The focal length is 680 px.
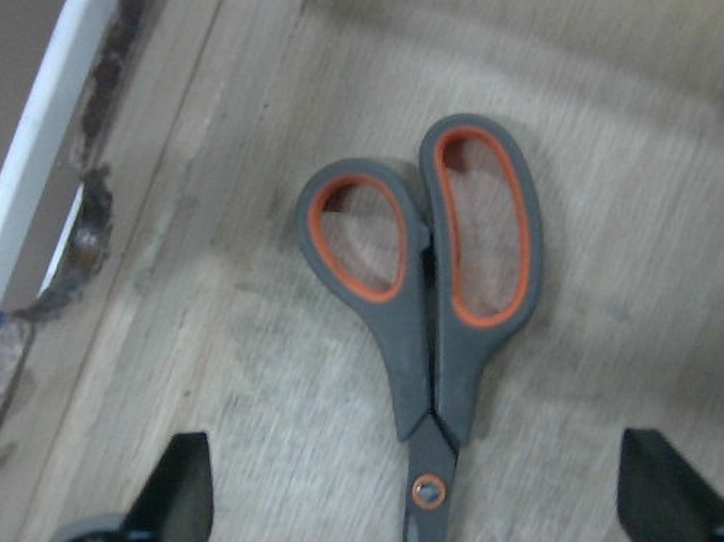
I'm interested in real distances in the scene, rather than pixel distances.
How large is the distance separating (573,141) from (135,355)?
0.151 meters

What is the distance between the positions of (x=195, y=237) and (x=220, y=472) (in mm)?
79

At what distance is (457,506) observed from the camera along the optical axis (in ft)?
0.706

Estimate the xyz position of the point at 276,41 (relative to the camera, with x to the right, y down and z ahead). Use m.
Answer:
(-0.027, -0.074, 0.219)

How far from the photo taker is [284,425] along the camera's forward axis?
223 mm

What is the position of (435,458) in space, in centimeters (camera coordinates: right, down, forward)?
(2.3, 5.8, 21.0)

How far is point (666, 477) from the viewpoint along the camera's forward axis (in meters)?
0.120

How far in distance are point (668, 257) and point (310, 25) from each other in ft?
0.448

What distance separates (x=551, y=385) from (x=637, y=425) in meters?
0.028

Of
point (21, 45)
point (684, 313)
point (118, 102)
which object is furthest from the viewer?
point (21, 45)

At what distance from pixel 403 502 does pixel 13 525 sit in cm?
11.4

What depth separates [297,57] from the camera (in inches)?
8.89

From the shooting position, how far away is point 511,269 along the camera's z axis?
0.706 feet

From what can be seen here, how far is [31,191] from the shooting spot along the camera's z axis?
205 mm

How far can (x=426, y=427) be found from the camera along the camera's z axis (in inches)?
8.29

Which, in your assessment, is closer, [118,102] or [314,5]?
[118,102]

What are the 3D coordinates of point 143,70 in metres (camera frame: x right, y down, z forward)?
(-0.054, -0.050, 0.169)

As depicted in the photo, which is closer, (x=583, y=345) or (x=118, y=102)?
(x=118, y=102)

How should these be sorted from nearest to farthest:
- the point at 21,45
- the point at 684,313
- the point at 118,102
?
the point at 118,102 < the point at 684,313 < the point at 21,45

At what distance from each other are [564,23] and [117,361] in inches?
6.78

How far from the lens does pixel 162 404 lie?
0.230m

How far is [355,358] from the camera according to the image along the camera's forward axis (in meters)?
0.221

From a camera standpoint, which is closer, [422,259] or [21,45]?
[422,259]
